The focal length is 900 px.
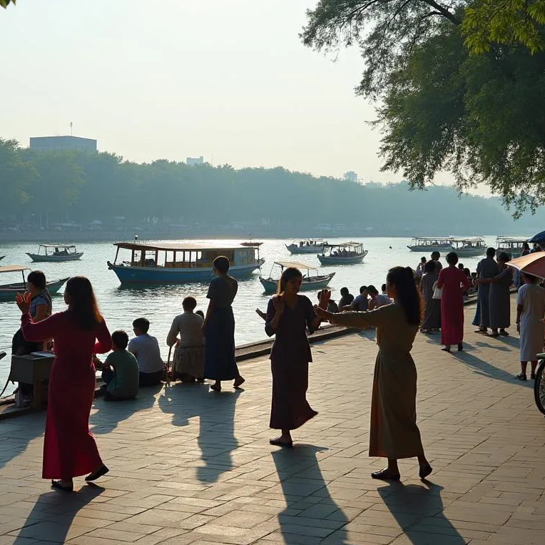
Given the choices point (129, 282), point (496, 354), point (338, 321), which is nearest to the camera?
point (338, 321)

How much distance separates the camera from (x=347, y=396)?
1082 cm

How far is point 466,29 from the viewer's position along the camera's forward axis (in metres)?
12.5

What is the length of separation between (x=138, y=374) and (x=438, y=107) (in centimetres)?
1924

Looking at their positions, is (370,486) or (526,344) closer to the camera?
(370,486)

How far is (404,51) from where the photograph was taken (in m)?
28.8

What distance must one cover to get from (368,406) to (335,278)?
57.8 metres

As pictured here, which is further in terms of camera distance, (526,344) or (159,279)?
(159,279)

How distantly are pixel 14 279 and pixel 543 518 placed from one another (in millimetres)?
58457

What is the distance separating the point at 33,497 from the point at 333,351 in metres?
9.79

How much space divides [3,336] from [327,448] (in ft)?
81.7

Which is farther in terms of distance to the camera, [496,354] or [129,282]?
[129,282]

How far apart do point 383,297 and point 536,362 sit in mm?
6583

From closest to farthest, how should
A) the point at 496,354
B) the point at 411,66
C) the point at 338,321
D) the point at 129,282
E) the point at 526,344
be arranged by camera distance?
1. the point at 338,321
2. the point at 526,344
3. the point at 496,354
4. the point at 411,66
5. the point at 129,282

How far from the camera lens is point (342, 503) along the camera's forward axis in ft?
20.3

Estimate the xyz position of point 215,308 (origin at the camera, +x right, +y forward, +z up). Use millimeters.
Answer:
(-698, 11016, -443)

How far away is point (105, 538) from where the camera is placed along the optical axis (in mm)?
5364

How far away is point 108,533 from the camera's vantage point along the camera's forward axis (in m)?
5.48

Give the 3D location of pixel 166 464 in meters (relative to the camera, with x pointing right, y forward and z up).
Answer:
(-0.86, 7.28, -1.56)

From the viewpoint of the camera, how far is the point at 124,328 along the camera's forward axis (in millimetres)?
33968

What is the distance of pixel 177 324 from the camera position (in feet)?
38.5

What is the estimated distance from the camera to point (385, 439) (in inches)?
270

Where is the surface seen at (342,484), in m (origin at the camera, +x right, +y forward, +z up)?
(0.52, 6.72, -1.57)
